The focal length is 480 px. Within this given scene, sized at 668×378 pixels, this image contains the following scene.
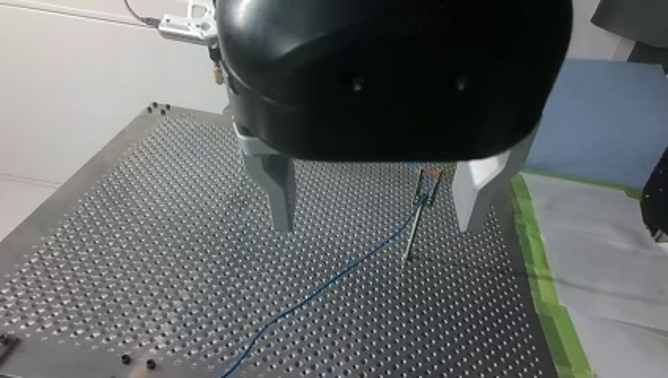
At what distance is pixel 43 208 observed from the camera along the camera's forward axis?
758mm

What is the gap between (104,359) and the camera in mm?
555

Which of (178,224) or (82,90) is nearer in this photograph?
(178,224)

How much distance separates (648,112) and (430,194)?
898 mm

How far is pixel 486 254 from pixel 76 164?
1.603m

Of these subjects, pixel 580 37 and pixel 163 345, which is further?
pixel 580 37

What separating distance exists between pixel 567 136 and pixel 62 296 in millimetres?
1167

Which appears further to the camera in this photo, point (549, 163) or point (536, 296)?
point (549, 163)

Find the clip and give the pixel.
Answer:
[426,185]

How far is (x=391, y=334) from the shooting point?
0.642 meters

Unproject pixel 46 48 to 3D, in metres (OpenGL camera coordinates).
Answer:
(-0.947, 0.504, -1.549)

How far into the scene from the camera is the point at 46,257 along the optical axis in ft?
2.205

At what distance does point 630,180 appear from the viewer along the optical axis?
3.737 ft

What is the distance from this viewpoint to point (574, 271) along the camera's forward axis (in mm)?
818

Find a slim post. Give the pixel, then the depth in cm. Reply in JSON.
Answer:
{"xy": [410, 237], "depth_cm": 75.8}

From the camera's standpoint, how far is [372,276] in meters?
0.731

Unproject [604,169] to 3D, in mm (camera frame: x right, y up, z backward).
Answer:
(640, 84, -1163)

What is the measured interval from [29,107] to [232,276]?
4.708 feet

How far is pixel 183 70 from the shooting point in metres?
1.543
